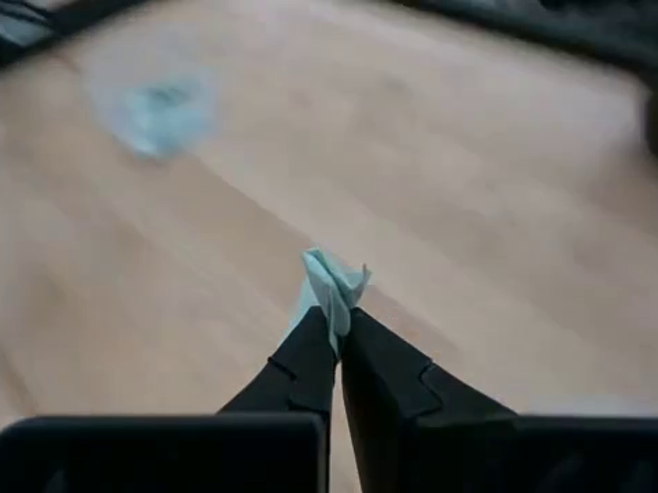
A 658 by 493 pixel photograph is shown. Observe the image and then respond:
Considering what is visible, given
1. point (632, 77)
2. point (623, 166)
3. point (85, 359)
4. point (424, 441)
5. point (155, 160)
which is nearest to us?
point (424, 441)

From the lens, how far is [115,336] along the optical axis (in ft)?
0.856

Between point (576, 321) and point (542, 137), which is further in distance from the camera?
point (542, 137)

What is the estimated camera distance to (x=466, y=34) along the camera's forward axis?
0.448m

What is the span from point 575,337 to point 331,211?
164 millimetres

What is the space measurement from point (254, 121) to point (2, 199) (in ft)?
0.723

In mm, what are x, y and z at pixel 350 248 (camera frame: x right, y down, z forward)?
(13, 1, 295)

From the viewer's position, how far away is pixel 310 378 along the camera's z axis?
0.223 feet

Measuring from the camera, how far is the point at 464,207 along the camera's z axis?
0.312 meters

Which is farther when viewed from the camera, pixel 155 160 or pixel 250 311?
pixel 155 160

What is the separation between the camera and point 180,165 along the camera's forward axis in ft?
1.160

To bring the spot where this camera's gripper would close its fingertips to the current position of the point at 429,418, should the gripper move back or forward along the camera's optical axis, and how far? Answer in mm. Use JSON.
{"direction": "back", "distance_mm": 52}

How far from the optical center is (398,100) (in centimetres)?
38.9

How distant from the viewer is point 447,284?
0.902 feet

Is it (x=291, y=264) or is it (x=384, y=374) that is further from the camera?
(x=291, y=264)

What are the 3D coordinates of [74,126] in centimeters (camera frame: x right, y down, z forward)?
(-24.0, -11.3, 39.6)

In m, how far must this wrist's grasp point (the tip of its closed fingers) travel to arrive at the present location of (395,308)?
0.162

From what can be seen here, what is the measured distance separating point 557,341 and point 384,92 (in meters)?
0.250

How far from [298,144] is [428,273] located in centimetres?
15.5

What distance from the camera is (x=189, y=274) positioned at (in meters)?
0.286

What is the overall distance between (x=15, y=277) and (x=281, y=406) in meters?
0.315

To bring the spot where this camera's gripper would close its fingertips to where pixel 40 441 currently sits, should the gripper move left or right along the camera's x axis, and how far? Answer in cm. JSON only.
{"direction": "left", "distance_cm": 2.4}

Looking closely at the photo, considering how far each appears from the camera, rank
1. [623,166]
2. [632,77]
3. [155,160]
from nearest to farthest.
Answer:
[623,166], [155,160], [632,77]

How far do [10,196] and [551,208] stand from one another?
41.2cm

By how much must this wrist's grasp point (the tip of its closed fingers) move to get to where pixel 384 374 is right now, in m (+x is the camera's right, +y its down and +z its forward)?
(0.008, 0.001, -0.039)

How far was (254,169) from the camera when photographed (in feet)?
1.133

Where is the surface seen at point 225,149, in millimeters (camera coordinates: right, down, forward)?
(-87, -80, 363)
